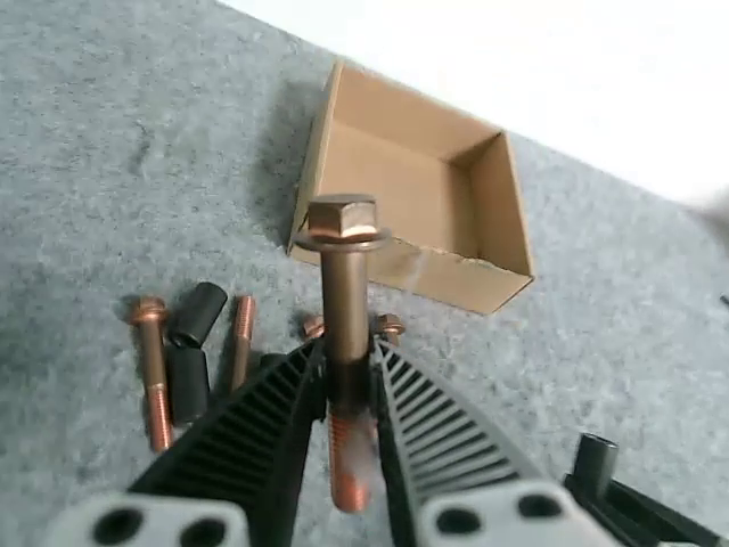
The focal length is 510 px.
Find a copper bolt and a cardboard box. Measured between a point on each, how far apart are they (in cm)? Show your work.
Copper bolt: at (150, 312), depth ≈ 25.5 cm
Cardboard box: at (436, 165), depth ≈ 43.6 cm
Offset across the image ≈ 20.0 cm
Depth offset = 43.6 - 25.5 = 18.1 cm
Total distance = √(offset across the image² + depth offset²) = √(20.0² + 18.1²) = 27.0 cm
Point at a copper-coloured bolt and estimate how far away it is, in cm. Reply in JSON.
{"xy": [314, 321], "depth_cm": 29.1}
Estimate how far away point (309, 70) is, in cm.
44.2
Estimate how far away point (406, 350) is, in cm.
32.0
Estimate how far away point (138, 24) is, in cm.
38.6
